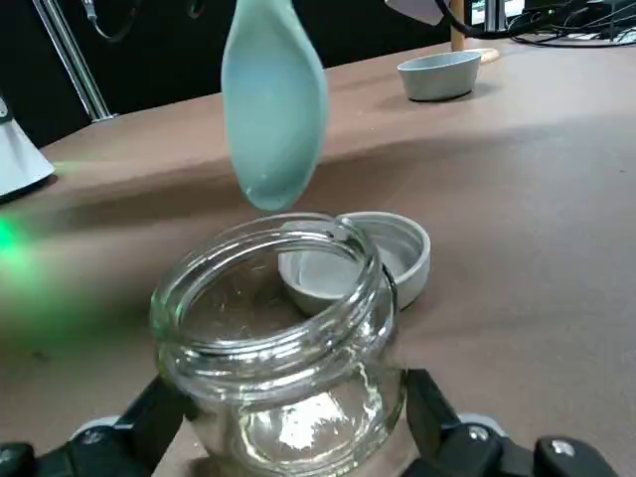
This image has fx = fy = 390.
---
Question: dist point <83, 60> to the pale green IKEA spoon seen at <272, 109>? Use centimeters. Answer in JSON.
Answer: {"answer_cm": 114.5}

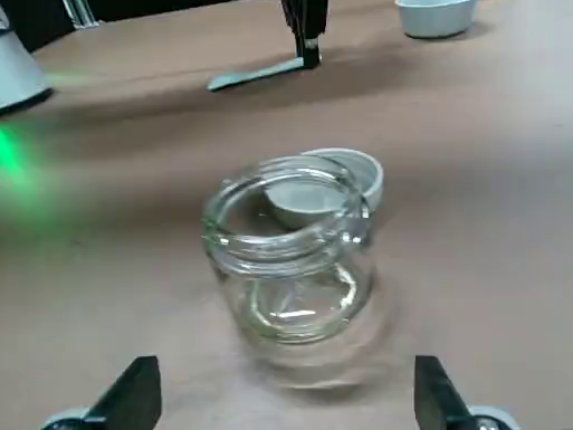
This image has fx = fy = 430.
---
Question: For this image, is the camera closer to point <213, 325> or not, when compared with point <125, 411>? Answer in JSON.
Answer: {"answer": false}

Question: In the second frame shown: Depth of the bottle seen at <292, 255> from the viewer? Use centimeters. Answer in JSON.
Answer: {"answer_cm": 20.8}

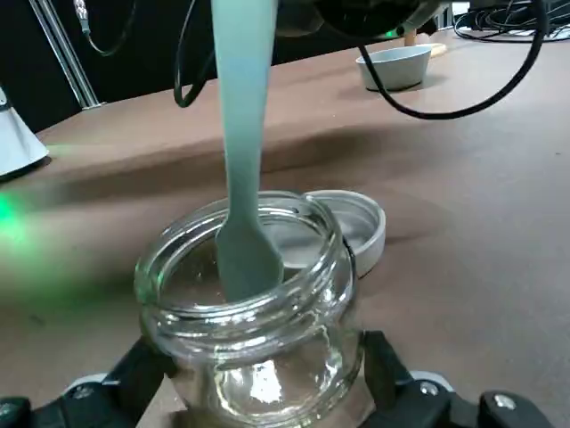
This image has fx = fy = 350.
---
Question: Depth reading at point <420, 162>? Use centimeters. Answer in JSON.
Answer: {"answer_cm": 30.9}

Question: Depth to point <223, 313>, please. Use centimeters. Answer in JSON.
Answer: {"answer_cm": 10.9}

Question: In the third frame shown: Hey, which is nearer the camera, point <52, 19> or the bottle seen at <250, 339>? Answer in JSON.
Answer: {"answer": "bottle seen at <250, 339>"}

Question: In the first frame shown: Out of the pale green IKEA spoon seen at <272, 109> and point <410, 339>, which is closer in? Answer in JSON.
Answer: {"answer": "point <410, 339>"}

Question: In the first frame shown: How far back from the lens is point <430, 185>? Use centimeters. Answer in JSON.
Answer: {"answer_cm": 31.6}

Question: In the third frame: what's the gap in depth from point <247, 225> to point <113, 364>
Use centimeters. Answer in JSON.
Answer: {"answer_cm": 4.5}

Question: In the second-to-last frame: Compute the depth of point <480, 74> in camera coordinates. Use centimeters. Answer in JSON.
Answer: {"answer_cm": 47.2}

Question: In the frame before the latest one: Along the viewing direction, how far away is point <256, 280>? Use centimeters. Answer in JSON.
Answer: {"answer_cm": 22.2}

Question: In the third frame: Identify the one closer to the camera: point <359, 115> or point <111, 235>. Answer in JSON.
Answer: {"answer": "point <111, 235>"}

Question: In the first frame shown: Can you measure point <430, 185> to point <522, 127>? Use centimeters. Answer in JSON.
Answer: {"answer_cm": 15.2}

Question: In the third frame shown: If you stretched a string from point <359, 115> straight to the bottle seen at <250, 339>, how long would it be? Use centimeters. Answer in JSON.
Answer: {"answer_cm": 41.4}

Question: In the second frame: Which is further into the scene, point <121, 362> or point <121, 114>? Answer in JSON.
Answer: {"answer": "point <121, 114>"}

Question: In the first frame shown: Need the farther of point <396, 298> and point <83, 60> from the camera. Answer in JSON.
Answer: {"answer": "point <83, 60>"}

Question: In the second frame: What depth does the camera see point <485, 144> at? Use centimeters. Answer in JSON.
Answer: {"answer_cm": 34.7}

